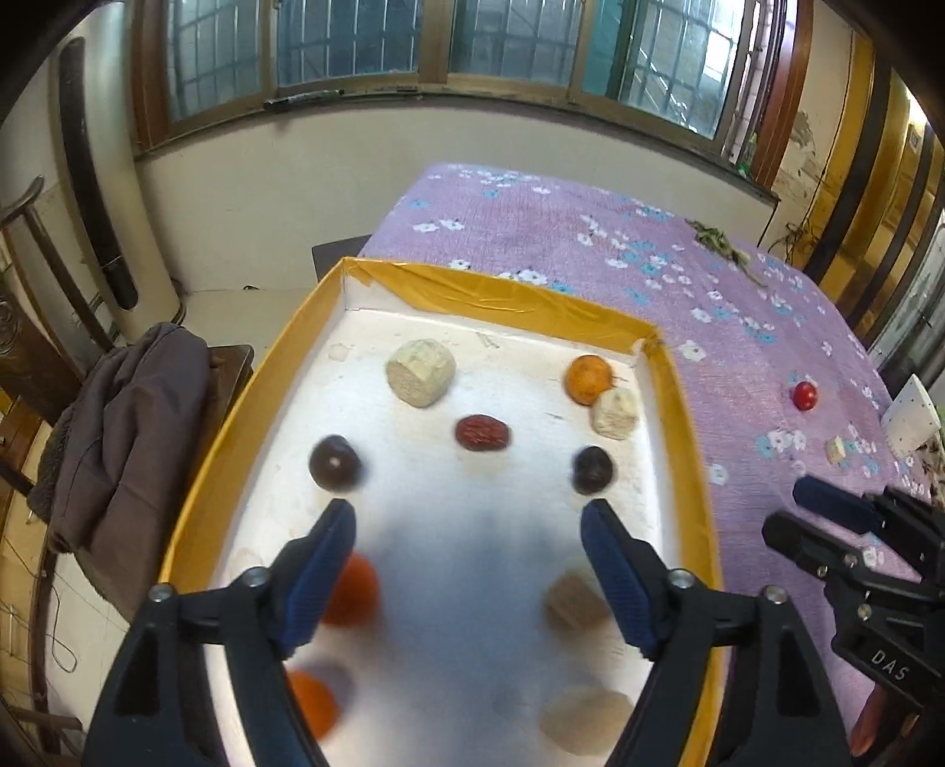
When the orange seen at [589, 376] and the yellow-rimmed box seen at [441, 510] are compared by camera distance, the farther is the orange.
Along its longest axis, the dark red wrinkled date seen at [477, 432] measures 3 cm.
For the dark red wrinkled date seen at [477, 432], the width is 2 cm.
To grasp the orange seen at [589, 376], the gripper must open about 3 cm.
